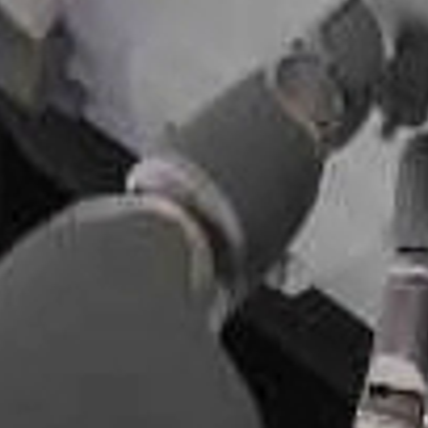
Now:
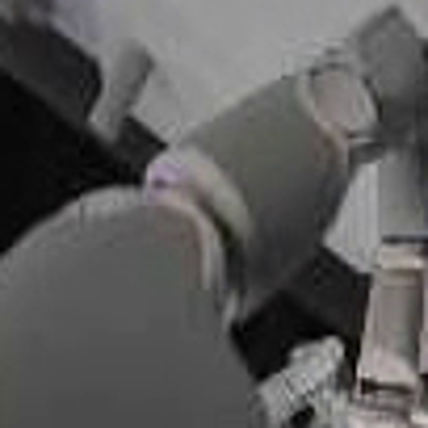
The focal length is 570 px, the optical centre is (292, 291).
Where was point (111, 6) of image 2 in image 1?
[148, 86]
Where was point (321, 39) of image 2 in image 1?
hidden
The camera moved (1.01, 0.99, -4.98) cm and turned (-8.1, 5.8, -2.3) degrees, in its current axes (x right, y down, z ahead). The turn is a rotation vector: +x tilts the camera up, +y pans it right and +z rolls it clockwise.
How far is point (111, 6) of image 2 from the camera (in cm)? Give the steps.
Match in image 1: (148, 86)
Lens distortion: too large to triangulate
Depth by eye ≈ 22.4 cm
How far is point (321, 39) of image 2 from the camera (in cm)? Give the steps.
Match in image 1: hidden, so can't triangulate
Depth by eye ≈ 18.1 cm
